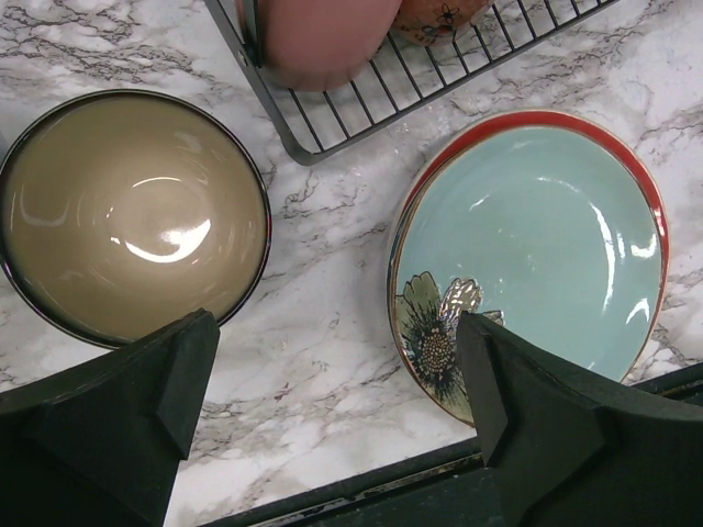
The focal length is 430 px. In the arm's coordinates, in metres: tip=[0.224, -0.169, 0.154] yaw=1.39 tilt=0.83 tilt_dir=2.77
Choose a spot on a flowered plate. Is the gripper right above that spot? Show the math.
Flowered plate: at (531, 227)
Spot straight below the gripper: (301, 283)
Offset right in the image ≈ 0.149 m
Offset up in the image ≈ 0.037 m
Image right, in the arm's axes = (cos(yaw), sin(yaw)) = (cos(1.39), sin(1.39)) = (0.180, 0.984)
Image up, in the arm's axes = (-sin(yaw), cos(yaw)) = (-0.984, 0.180)
Move = offset right × image right + offset up × image up = 0.149 × (0.180, 0.984) + 0.037 × (-0.984, 0.180) = (-0.010, 0.153) m
Goal = tip + move = (0.224, -0.169) + (-0.010, 0.153) = (0.214, -0.016) m
Distance to move = √((-0.010)² + 0.153²) = 0.153 m
Lined up (within 0.02 m)? 0.153 ≥ 0.02, so no
